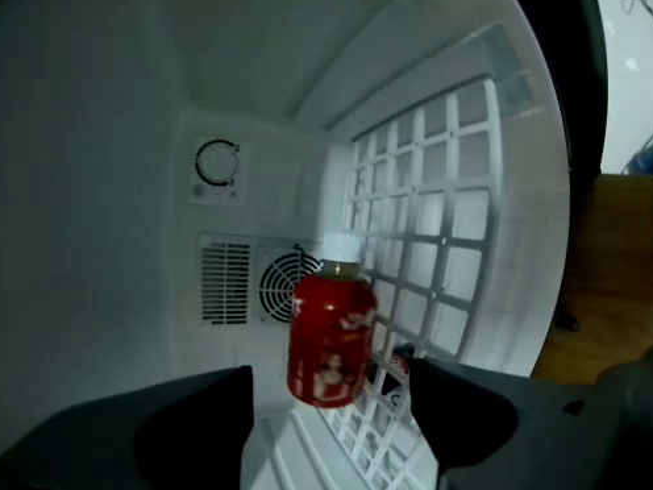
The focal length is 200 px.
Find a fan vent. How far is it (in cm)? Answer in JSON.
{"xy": [277, 283], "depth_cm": 21.4}
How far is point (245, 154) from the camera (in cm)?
17.6
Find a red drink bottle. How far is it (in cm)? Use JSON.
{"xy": [333, 340], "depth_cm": 12.9}
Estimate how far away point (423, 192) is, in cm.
13.3
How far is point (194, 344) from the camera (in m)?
0.186
